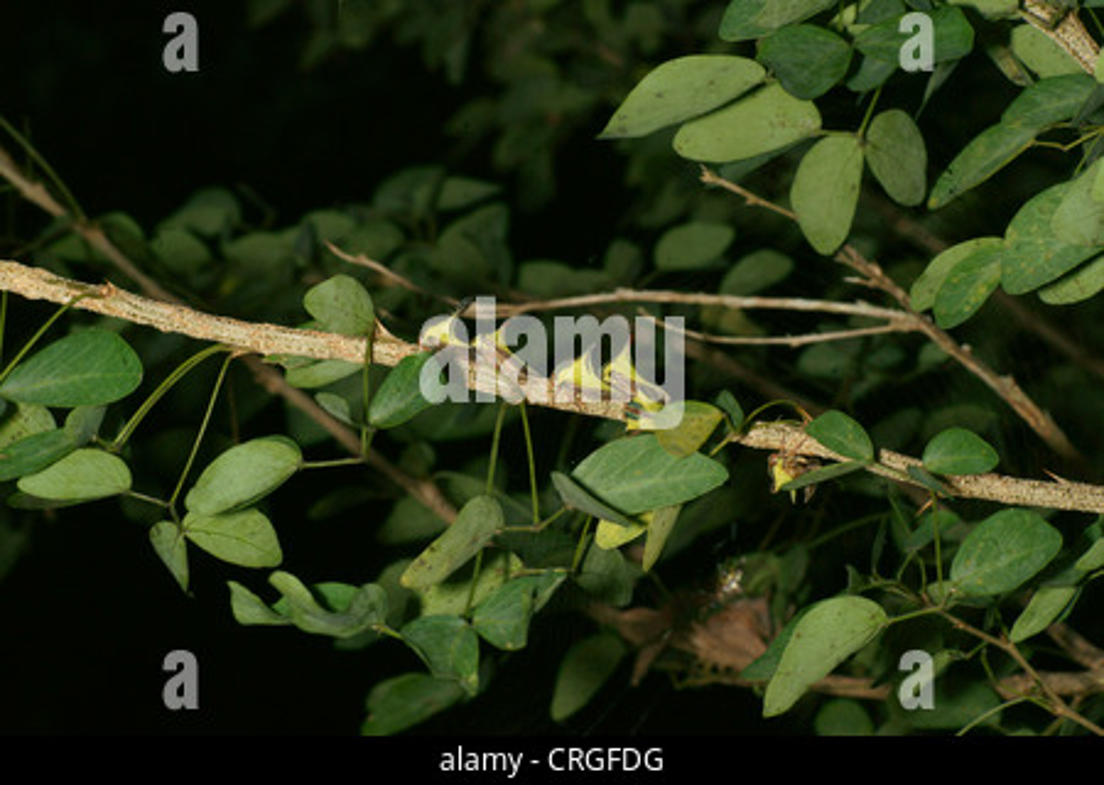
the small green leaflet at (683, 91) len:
2.7 cm.
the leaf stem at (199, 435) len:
2.7 cm.
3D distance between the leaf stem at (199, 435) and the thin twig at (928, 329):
14.4 cm.
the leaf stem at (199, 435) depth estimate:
27.0 cm.
